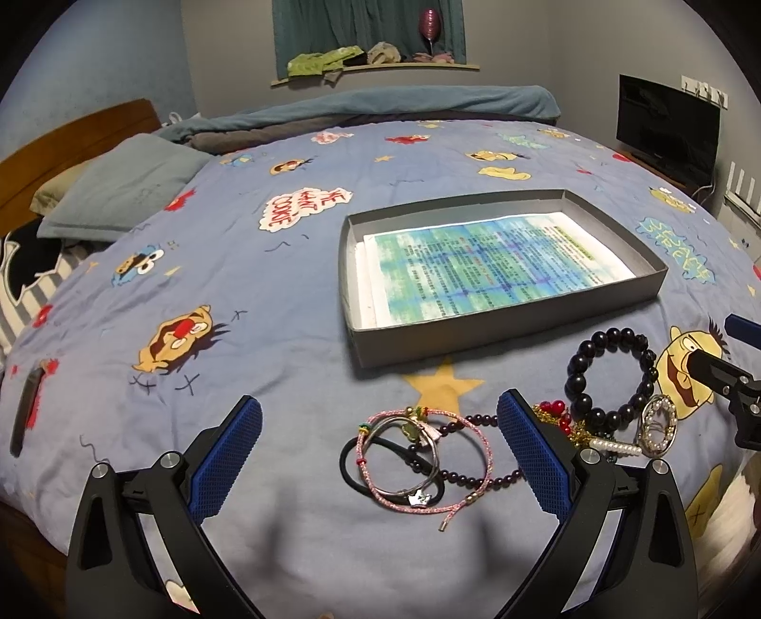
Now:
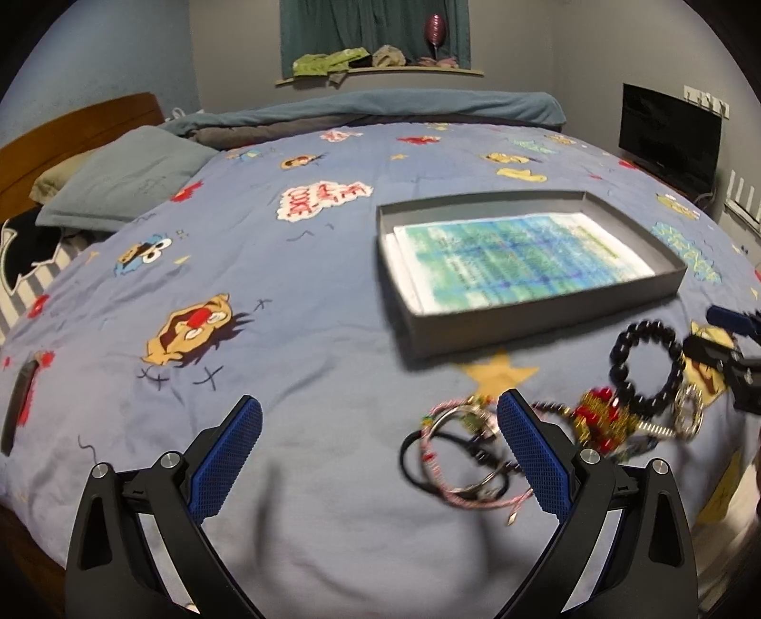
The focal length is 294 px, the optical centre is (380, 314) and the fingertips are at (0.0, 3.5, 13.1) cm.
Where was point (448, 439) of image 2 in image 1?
[386, 447]
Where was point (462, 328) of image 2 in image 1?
[408, 340]
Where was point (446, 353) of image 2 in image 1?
[393, 363]
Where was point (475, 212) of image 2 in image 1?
[447, 216]
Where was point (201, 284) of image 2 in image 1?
[188, 294]
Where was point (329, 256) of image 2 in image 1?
[301, 267]
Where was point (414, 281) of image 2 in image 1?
[373, 292]
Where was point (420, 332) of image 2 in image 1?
[362, 345]
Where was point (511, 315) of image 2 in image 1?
[461, 326]
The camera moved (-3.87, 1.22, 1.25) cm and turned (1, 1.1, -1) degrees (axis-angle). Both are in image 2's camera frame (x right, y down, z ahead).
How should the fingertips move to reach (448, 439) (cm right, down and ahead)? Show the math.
Match in image 1: (386, 447)
Lens distortion: too large to triangulate
Estimated depth: about 14.9 cm
Right of the camera: about 3.7 cm
Down from the camera: about 6.9 cm
From the fingertips = (right, down, depth) - fingertips = (3.7, 6.9, 14.9) - (0.0, 3.5, 13.1) = (3.7, 3.4, 1.8) cm
Would closing now pinch that exact spot? no
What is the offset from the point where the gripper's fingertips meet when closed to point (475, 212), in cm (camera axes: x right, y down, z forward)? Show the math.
Match in image 1: (447, 216)
Lens distortion: too large to triangulate
Estimated depth: about 31.4 cm
Right of the camera: about 11.1 cm
Down from the camera: about -11.9 cm
From the fingertips = (right, down, depth) - fingertips = (11.1, -11.9, 31.4) - (0.0, 3.5, 13.1) = (11.1, -15.4, 18.3) cm
Would closing now pinch that exact spot? no
